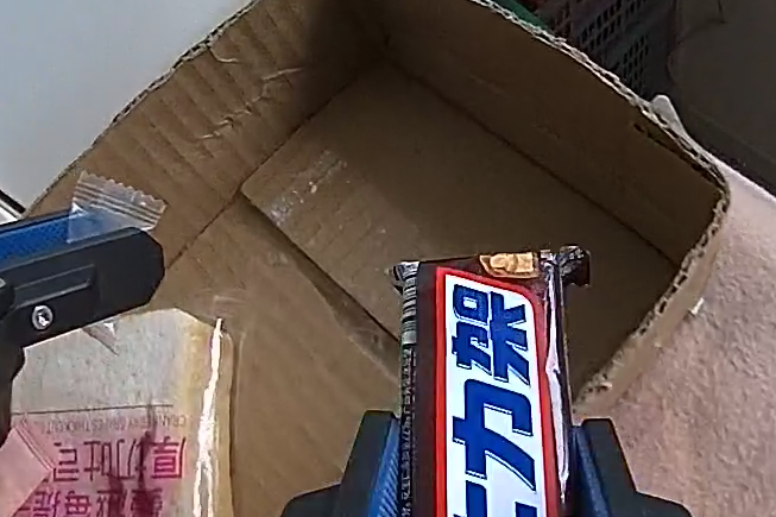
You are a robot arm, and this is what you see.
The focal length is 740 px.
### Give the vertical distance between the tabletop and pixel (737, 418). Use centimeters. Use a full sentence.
Measured up from the tabletop, pixel (737, 418) is at 0.0 cm.

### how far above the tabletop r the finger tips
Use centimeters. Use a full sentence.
To bring its tips level with the tabletop, the hand must descend 9.2 cm.

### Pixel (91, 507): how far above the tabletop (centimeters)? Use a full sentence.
Measured up from the tabletop, pixel (91, 507) is at 4.3 cm.

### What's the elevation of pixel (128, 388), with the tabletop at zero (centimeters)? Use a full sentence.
Pixel (128, 388) is 3.7 cm above the tabletop.

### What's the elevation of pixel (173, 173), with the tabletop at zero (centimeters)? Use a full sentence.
Relative to the tabletop, the height of pixel (173, 173) is 3.0 cm.

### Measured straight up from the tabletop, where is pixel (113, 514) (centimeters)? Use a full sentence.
Relative to the tabletop, the height of pixel (113, 514) is 4.1 cm.

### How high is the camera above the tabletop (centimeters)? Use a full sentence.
The lens's height over the tabletop is 22.3 cm.

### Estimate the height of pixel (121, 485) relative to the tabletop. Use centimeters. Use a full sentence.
Pixel (121, 485) is 4.0 cm above the tabletop.

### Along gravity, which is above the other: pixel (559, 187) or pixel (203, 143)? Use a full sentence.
Of pixel (559, 187) and pixel (203, 143), pixel (203, 143) is higher.

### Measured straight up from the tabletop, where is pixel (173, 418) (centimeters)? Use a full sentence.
Measured up from the tabletop, pixel (173, 418) is at 3.7 cm.

